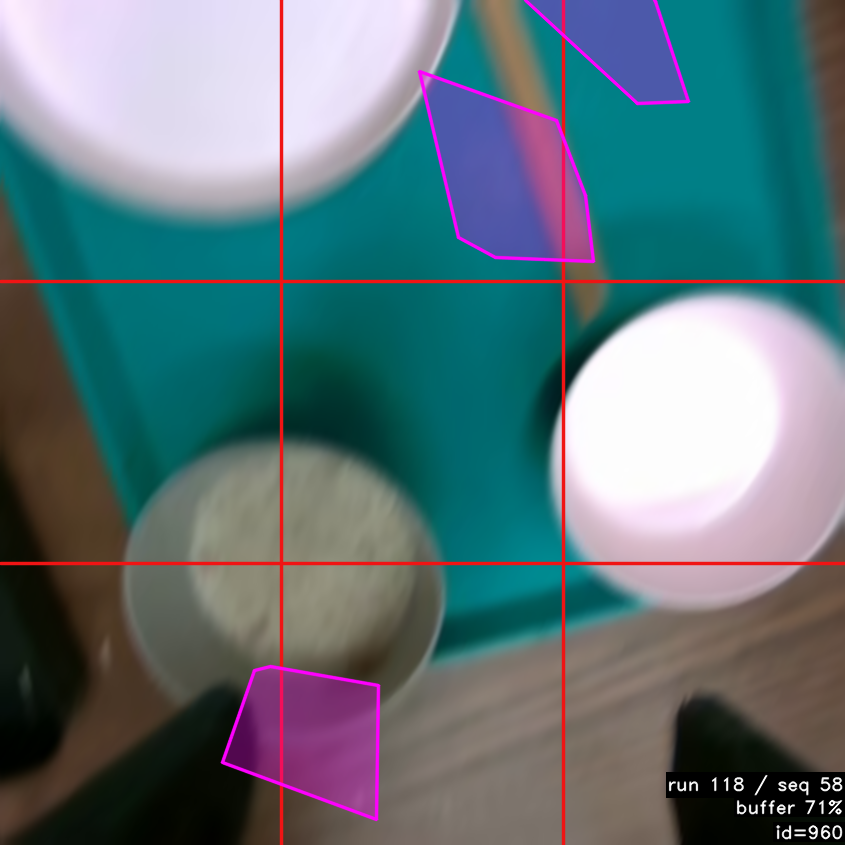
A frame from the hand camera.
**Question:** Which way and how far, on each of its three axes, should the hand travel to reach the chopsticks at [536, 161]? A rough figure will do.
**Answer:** For the tool tip to get to the chopsticks at [536, 161], move it 3 cm to the right, 4 cm up and 25 cm forward.

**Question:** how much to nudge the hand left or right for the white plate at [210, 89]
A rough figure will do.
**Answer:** The left/right displacement of the white plate at [210, 89] relative to the tool tip is 10 cm to the left.

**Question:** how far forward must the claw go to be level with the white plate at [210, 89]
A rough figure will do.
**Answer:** Ignoring sideways offset, the white plate at [210, 89] is ahead of the fingertips along the approach axis by 26 cm.

